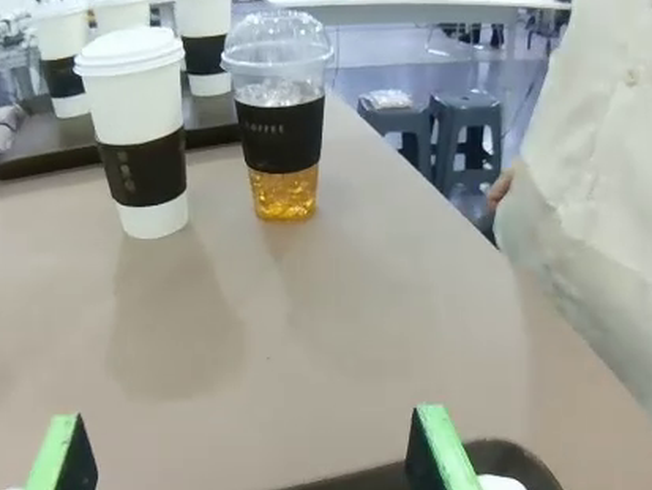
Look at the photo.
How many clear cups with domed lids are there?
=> Just one.
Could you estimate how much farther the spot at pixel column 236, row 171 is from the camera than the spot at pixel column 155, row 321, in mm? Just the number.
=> 213
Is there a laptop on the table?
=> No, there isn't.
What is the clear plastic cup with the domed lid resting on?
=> It is resting on the beige tabletop.
